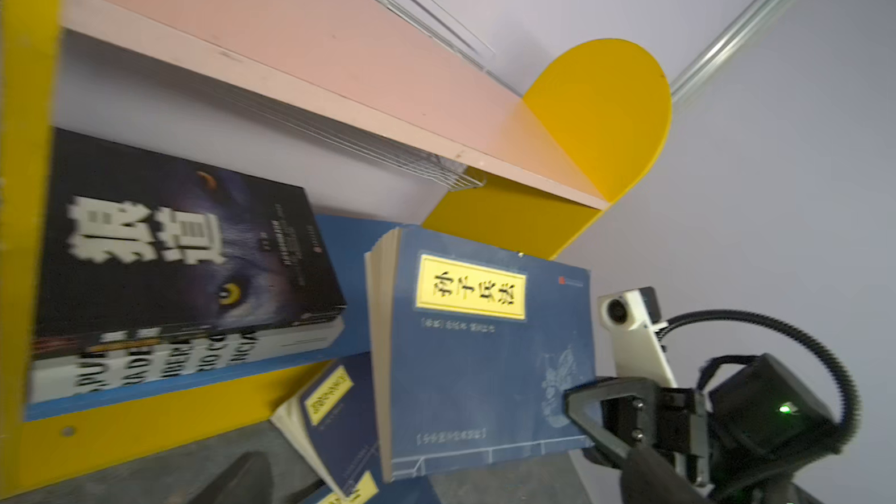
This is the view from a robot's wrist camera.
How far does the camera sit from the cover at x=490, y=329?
about 26.0 cm
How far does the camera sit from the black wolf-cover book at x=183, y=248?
about 29.7 cm
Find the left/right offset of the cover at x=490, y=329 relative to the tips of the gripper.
right by 3.8 cm
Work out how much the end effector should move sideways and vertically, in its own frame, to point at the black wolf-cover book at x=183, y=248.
left by 19.4 cm and down by 4.0 cm
